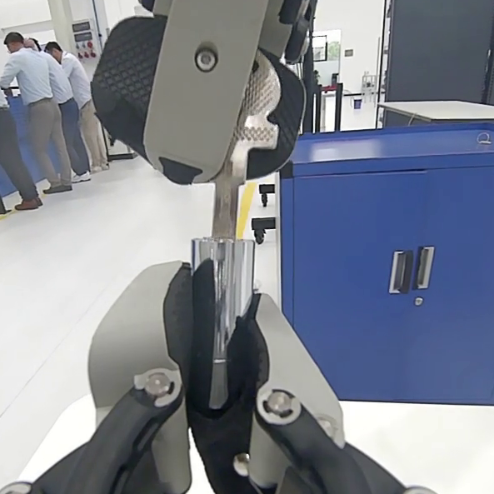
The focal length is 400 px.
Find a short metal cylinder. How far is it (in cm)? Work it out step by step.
Pixel: (230, 257)
Edge pixels: (222, 238), (222, 406)
Span in pixels = 406 - 238 = 168 px
Actual span ~ 4.7 cm
Depth = focal length * actual span / span in pixels = 400 * 4.7 / 168 = 11.2 cm
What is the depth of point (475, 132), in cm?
103.8
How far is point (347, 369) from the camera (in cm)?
113.8
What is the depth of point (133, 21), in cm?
10.6
